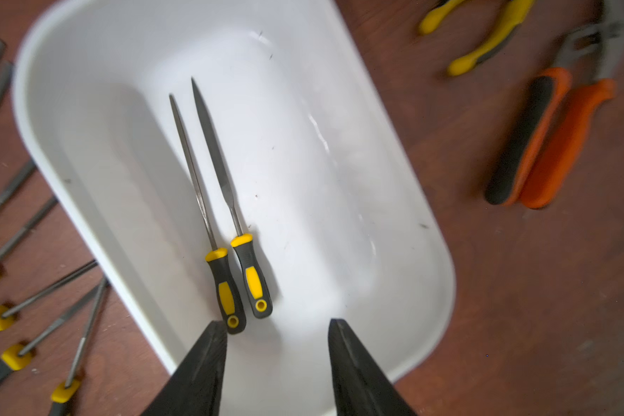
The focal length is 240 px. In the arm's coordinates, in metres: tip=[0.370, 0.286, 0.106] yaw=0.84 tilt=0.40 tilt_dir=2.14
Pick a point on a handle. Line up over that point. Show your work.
Handle: pixel (550, 87)
Going straight down, the gripper lands at: (270, 261)
Gap right in the picture ~ 0.212 m
Gap up in the picture ~ 0.124 m
Picture right, in the arm's axes = (cos(yaw), sin(yaw)) = (cos(0.84), sin(0.84)) = (0.667, 0.745)
Picture up, in the arm's axes = (-sin(yaw), cos(yaw)) = (-0.745, 0.667)
Move = gap right * picture right + gap up * picture up = 0.212 * (0.667, 0.745) + 0.124 * (-0.745, 0.667) = (0.049, 0.241) m
Target = tip + move = (0.370, 0.286) + (0.049, 0.241) = (0.419, 0.527) m
Length of the move = sqrt(0.049**2 + 0.241**2) = 0.246 m
Lined up before moving (within 0.02 m)? 0.246 >= 0.02, so no
